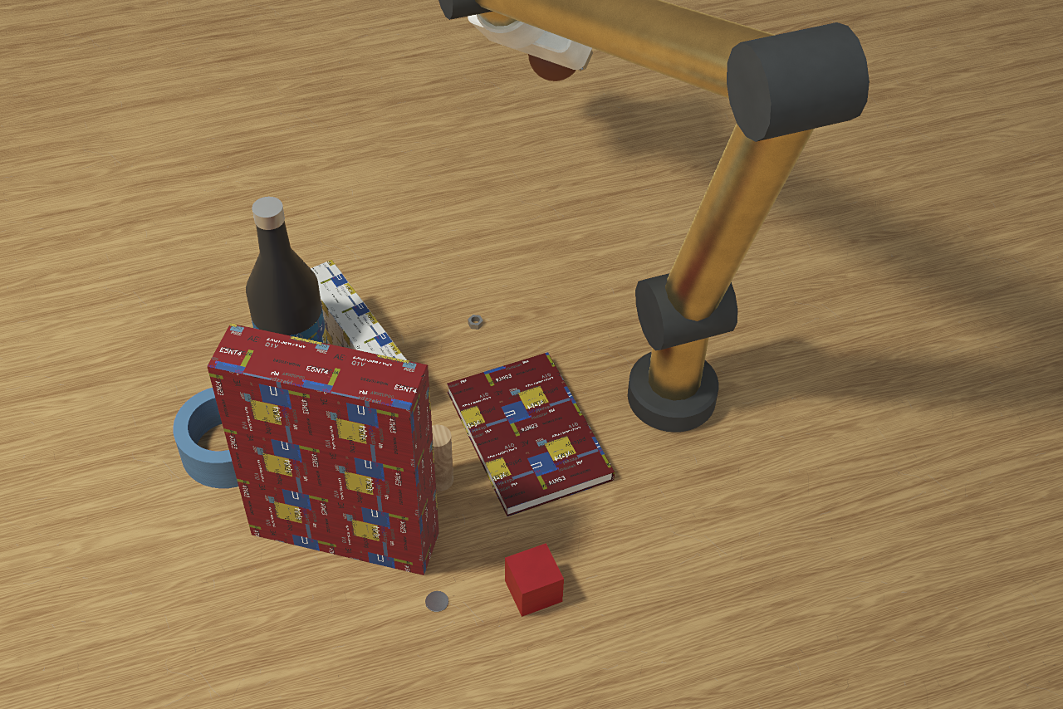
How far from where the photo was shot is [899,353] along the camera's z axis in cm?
160.6

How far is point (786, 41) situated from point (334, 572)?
719mm

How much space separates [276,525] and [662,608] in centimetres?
41.0

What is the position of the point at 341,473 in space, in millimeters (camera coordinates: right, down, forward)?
(-183, 115, 1287)

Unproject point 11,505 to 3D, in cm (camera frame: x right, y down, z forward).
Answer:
(-56.3, 16.3, 144.4)

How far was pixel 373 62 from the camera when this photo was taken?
76.83 inches

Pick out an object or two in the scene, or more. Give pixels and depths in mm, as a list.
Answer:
- book (529, 433): 1497 mm
- coin (437, 601): 1374 mm

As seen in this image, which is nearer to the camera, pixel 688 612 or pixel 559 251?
pixel 688 612

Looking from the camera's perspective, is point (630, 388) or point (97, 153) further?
point (97, 153)

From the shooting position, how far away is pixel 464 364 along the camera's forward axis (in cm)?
158.3

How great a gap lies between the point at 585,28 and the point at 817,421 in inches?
21.87

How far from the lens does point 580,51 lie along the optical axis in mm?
1565

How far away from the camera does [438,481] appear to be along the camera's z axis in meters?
1.452

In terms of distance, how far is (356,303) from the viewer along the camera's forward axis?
1.514 m

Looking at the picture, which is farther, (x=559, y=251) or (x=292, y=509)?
(x=559, y=251)

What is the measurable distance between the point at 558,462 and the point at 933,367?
0.477 m

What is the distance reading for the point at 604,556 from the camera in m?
1.415

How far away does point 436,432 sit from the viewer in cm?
141.5
